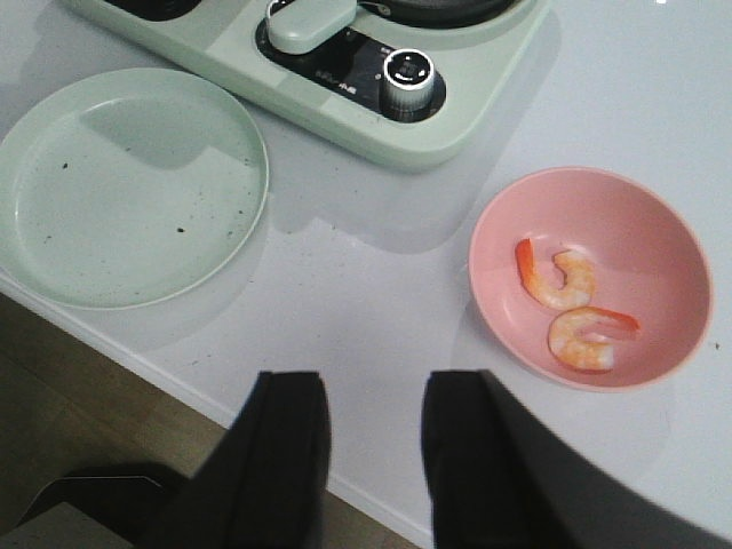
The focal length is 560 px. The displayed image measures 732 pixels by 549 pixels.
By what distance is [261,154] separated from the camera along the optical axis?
15.29 inches

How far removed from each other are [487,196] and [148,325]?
244 mm

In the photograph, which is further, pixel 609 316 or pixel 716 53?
pixel 716 53

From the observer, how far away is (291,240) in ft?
1.252

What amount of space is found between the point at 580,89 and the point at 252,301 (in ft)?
0.973

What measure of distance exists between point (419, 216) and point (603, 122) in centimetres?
16.2

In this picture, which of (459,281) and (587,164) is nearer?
(459,281)

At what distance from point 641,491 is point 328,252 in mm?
235

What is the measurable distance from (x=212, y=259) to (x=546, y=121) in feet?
0.867

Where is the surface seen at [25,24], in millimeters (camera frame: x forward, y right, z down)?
(454, -270, -189)

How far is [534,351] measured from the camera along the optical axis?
34.5cm

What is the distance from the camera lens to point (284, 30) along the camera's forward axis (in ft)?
1.063

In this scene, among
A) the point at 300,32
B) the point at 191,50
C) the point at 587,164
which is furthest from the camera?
the point at 587,164

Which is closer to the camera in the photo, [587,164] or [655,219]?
[655,219]

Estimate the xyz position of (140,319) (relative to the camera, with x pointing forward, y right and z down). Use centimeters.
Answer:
(35.9, -14.1, 3.7)

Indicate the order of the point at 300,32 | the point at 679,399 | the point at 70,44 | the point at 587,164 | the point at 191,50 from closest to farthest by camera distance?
1. the point at 300,32
2. the point at 679,399
3. the point at 191,50
4. the point at 587,164
5. the point at 70,44

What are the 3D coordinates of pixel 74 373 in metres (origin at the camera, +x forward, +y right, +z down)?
(1.117, -0.566, 0.221)

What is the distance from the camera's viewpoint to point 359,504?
12.67 inches

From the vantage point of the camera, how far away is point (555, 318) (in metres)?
0.358

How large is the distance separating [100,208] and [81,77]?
0.122 metres

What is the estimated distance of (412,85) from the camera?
0.338 m

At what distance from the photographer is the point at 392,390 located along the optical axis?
34.5cm

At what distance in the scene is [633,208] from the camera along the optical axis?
343 mm
